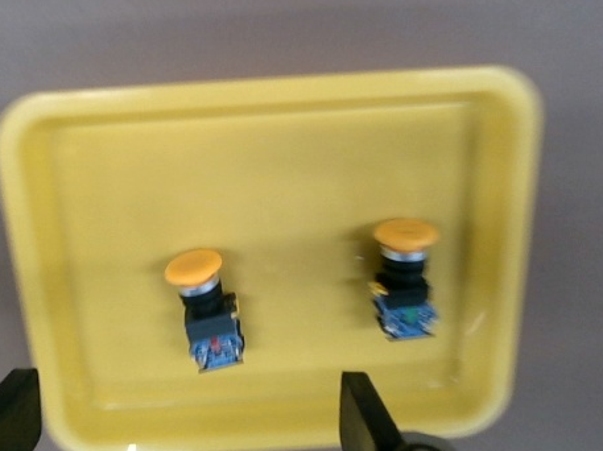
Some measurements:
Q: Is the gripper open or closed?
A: The gripper is open.
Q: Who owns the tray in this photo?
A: Can't tell from the photo.
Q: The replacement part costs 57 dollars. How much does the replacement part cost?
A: It costs 57 dollars.
Q: will need to grip the yellow tray seen at (267, 157), how wide is it
Tell me briefly.
A: The yellow tray seen at (267, 157) is roughly 33.0 cm across.
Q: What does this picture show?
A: Two push-button switches with orange mushroom-shaped caps lie in a yellow tray on a grey surface, with dark gripper fingers at the bottom edge.
